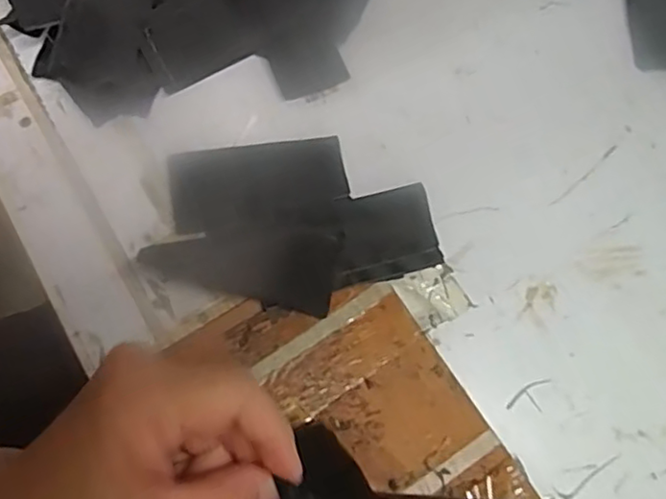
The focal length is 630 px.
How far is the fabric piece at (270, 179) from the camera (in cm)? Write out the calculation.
Edge pixels: (170, 197), (347, 175)
True size ~ 11.6 cm
Size in pixels = sqrt((347 - 170)**2 + (197 - 175)**2) = 178 px
Distance from the camera = focal length * true size / size in pixels = 630 * 11.6 / 178 = 41.1 cm
